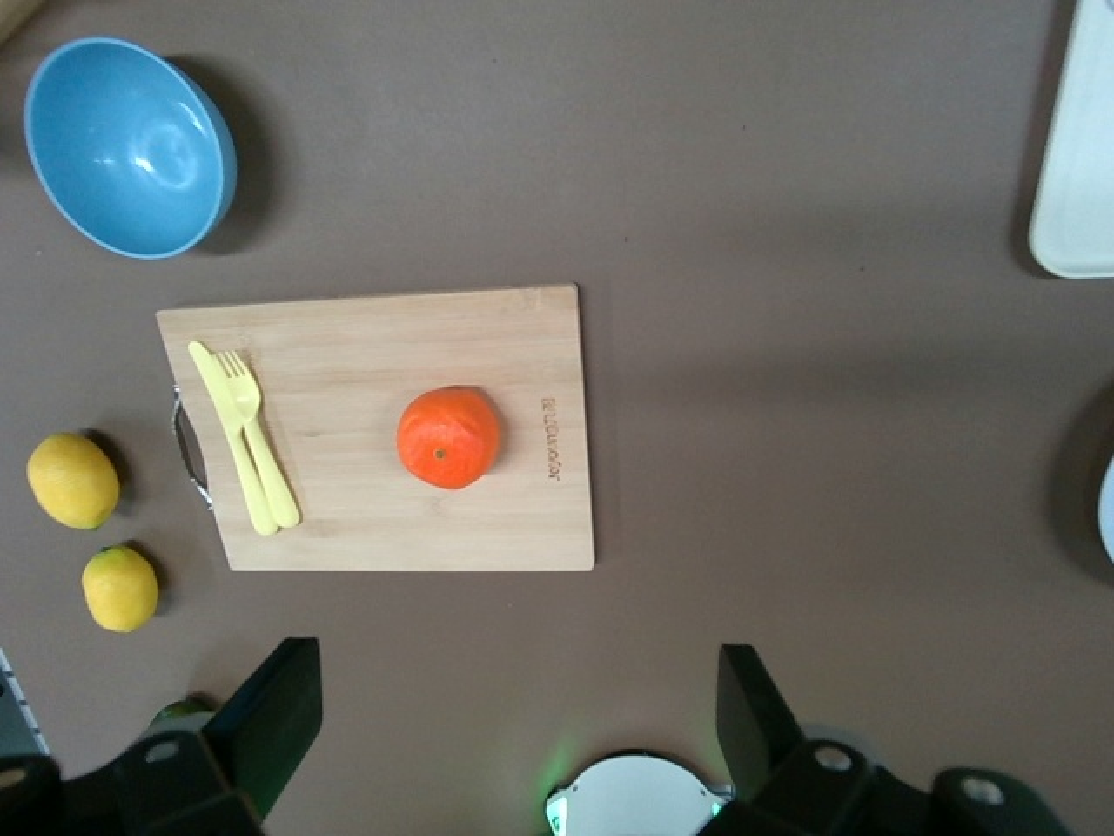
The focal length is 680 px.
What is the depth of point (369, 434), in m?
0.544
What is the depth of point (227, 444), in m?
0.559
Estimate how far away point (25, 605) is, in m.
0.662
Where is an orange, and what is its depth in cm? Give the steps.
Location: (449, 434)
Opposite edges: (397, 438), (500, 438)
Size in the image = 500 − 397 = 103 px
Real size ≈ 7.4 cm
Depth = focal length × real size ÷ size in the image = 680 × 7.4 ÷ 103 = 48.9 cm
